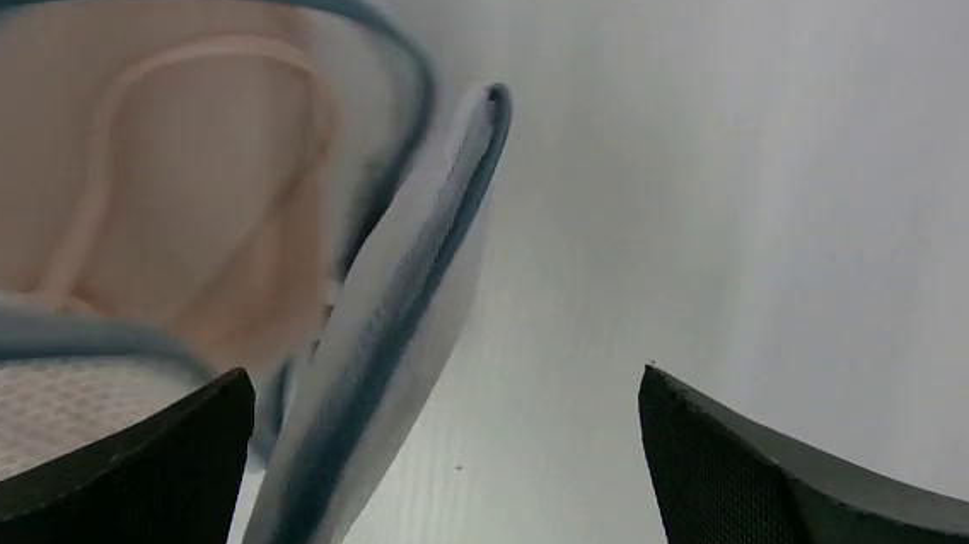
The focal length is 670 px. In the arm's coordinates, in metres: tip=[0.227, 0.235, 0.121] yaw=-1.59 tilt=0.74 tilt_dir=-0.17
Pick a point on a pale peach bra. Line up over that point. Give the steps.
Pale peach bra: pixel (118, 161)
Where the gripper would land: (406, 311)
Offset right in the picture ≈ -0.098 m
Offset up in the picture ≈ 0.055 m
Picture right, in the arm's axes = (cos(yaw), sin(yaw)) = (cos(-1.59), sin(-1.59)) = (-0.019, -1.000)
Picture up, in the arm's axes = (-sin(yaw), cos(yaw)) = (1.000, -0.019)
Move = offset right × picture right + offset up × picture up = -0.098 × (-0.019, -1.000) + 0.055 × (1.000, -0.019) = (0.057, 0.097) m
New position = tip + move = (0.227, 0.235) + (0.057, 0.097) = (0.284, 0.332) m
Length of the move = √(0.057² + 0.097²) = 0.113 m
Lined up to begin with (within 0.02 m)? 0.113 ≥ 0.02, so no
